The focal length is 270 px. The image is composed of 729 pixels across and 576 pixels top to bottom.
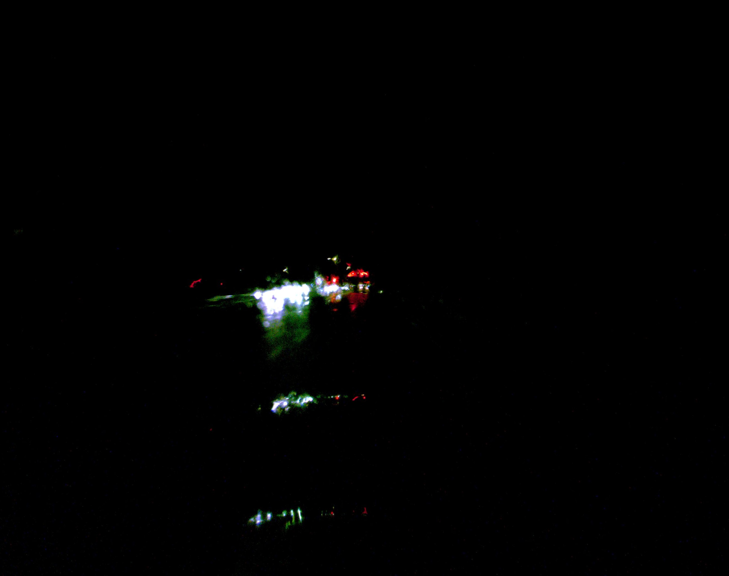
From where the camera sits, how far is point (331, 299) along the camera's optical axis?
56.3m

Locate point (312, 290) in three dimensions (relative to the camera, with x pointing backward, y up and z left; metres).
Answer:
(-55.80, -0.86, 11.74)

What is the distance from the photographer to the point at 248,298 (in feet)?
121

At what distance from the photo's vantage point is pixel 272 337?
8.20 meters

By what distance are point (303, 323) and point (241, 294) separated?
1425 inches

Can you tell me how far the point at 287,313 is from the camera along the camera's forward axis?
15.7m

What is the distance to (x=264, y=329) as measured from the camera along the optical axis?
999 cm

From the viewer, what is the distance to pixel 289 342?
7574mm

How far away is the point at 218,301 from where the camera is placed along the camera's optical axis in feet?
95.1

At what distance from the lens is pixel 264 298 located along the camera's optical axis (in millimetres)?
36982

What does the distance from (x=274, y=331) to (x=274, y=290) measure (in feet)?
97.0

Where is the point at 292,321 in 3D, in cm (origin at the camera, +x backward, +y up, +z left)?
(-1197, -154, 337)

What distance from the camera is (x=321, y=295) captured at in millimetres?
56038

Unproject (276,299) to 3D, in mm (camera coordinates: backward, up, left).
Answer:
(-37413, -1802, 12727)
